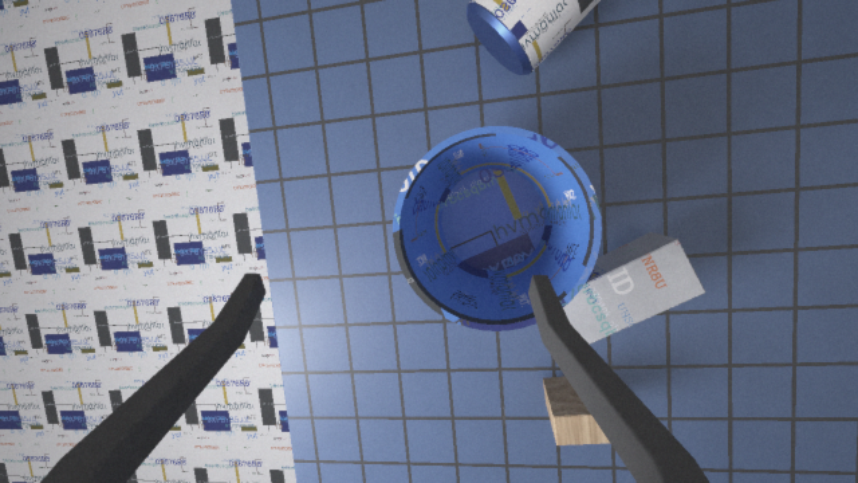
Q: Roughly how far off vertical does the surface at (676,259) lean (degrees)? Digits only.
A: 90
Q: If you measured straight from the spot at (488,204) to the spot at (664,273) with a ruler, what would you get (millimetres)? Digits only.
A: 138
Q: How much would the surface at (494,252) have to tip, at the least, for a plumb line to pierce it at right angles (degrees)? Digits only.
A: 0
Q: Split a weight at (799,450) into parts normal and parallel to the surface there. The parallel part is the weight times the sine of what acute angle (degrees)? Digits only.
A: 0
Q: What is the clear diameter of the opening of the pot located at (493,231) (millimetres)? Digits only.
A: 116
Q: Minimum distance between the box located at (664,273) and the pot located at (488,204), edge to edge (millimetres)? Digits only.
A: 14
